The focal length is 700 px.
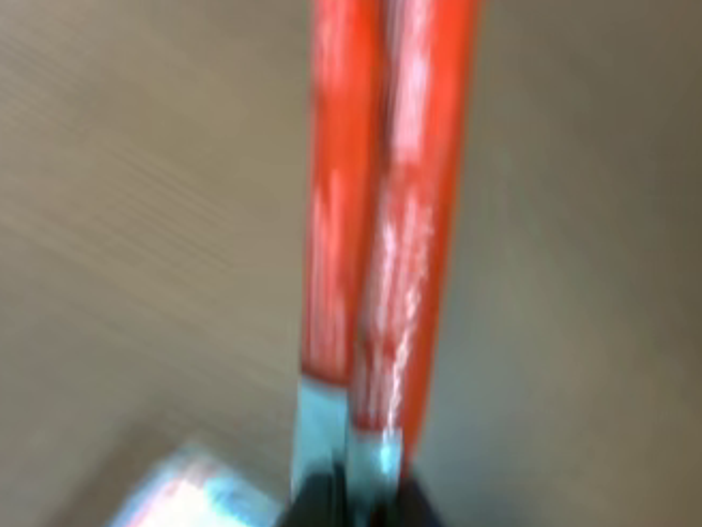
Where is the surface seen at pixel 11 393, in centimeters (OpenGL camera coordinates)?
(-10.8, -4.1, -22.4)

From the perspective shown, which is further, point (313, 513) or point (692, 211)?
point (692, 211)

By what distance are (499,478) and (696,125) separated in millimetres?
182

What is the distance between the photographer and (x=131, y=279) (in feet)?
0.762

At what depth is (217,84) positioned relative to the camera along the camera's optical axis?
232 mm

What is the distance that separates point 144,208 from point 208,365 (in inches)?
2.32

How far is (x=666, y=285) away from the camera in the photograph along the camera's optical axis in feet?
1.048

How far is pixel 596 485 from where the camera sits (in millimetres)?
322

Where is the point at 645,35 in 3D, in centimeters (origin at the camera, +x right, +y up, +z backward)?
(12.7, 9.9, -29.4)

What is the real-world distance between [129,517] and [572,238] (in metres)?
0.205

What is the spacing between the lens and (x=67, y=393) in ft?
0.756

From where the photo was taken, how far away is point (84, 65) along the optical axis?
0.217m

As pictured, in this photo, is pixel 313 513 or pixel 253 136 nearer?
pixel 313 513

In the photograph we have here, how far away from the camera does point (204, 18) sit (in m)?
0.227

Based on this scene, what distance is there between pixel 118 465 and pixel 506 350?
0.515 feet

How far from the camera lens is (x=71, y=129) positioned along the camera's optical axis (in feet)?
0.717

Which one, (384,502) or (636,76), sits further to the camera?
(636,76)

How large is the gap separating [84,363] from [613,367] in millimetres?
224

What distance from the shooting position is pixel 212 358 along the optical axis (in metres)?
0.246

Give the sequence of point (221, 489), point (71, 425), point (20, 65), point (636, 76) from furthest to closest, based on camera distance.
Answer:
point (636, 76) > point (221, 489) > point (71, 425) > point (20, 65)

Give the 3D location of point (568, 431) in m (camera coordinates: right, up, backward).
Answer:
(0.097, -0.075, -0.310)

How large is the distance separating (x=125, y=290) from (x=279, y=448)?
8.2 centimetres

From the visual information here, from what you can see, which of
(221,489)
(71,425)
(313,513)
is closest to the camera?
(313,513)
